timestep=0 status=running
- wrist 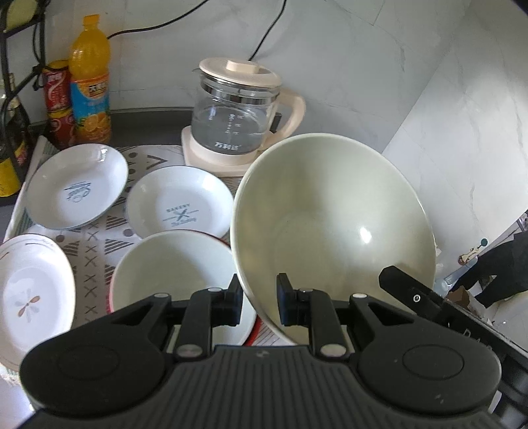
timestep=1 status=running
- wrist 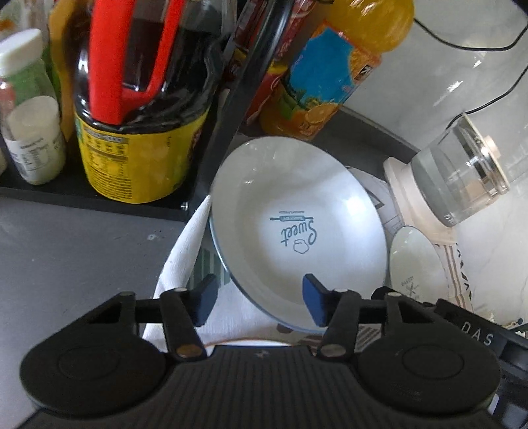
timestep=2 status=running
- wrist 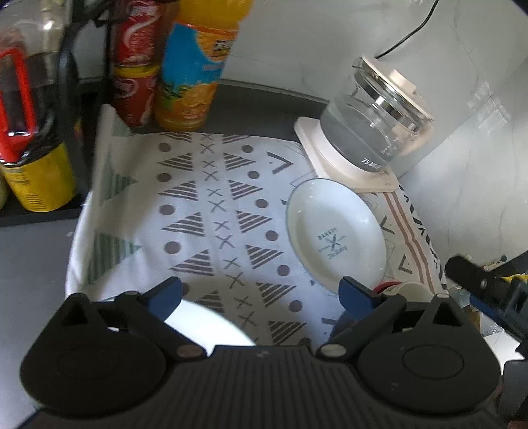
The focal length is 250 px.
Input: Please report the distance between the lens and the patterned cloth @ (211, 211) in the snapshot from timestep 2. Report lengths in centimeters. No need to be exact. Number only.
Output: 30
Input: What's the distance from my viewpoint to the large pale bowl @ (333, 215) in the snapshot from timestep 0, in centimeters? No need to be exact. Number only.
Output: 20
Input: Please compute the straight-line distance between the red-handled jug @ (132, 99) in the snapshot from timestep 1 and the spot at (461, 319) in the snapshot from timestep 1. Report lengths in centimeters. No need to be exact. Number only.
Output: 22
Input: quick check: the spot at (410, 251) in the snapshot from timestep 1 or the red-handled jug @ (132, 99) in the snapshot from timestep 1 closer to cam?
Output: red-handled jug @ (132, 99) in the snapshot from timestep 1
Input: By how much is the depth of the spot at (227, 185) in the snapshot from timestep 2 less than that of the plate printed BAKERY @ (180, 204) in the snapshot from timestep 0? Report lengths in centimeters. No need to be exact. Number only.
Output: 8
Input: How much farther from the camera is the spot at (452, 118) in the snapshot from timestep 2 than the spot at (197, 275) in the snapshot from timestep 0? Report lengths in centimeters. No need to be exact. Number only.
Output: 37
